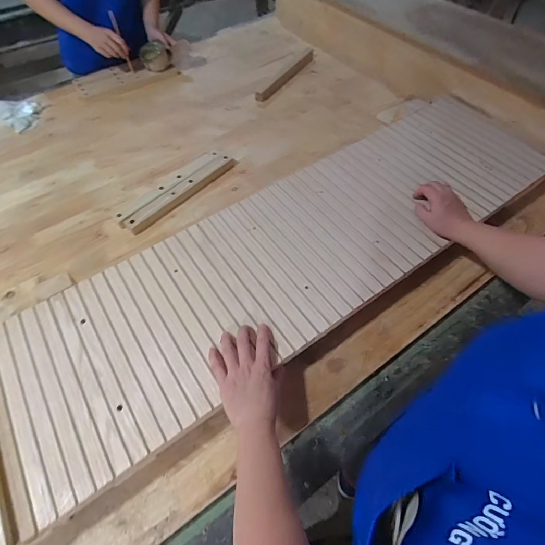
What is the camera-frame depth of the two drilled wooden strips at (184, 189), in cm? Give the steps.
Opposite edges: (122, 228), (228, 155)
Physical span parallel to the image plane ~ 31.1 cm
Span in pixels = sqrt((228 - 122)**2 + (228 - 155)**2) = 129 px
Focal length ~ 350 px
Distance = focal length * physical span / span in pixels = 350 * 31.1 / 129 = 84.4 cm
